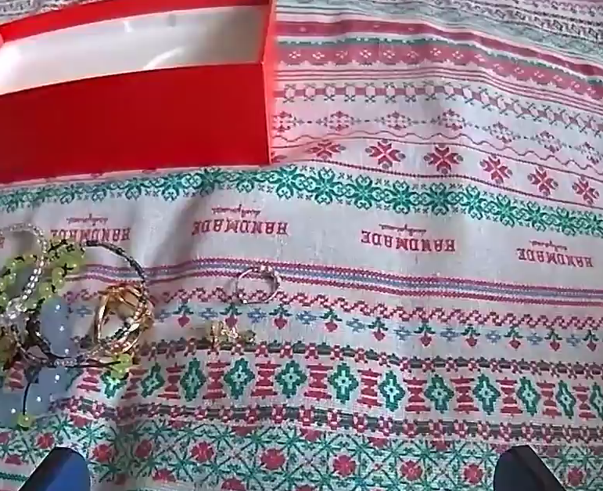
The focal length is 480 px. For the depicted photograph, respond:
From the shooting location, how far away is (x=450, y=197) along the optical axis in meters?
0.214

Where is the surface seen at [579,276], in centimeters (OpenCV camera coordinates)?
(12.7, 1.0, 19.4)

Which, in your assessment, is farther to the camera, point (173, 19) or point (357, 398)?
point (173, 19)

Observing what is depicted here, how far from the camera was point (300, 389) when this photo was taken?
0.520ft

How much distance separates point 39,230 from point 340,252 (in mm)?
139

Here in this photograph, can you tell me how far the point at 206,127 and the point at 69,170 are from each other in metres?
0.081

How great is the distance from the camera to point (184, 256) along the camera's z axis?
0.656 feet

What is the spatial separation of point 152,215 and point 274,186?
56 mm

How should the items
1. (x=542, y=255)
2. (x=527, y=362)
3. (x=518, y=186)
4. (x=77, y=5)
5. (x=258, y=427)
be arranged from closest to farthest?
1. (x=258, y=427)
2. (x=527, y=362)
3. (x=542, y=255)
4. (x=518, y=186)
5. (x=77, y=5)

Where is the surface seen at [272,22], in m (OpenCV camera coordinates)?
(-0.014, -0.111, 0.219)

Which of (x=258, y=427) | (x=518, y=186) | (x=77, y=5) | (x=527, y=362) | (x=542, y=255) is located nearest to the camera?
(x=258, y=427)

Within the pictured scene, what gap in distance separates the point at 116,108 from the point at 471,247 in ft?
0.555

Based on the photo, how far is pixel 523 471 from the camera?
0.273 ft

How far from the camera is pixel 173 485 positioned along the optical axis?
0.431 feet

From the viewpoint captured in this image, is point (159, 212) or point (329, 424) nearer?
point (329, 424)

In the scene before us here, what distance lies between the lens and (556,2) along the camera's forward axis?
350 mm

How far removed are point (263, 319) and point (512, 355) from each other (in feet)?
0.330

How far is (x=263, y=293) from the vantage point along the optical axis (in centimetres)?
18.8

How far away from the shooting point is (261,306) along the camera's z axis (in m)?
0.186

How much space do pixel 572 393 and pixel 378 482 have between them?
9.0cm

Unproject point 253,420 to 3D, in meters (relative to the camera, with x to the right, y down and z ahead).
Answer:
(-0.016, 0.057, 0.149)

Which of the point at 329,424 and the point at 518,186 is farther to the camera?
the point at 518,186

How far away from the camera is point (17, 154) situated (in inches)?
8.64
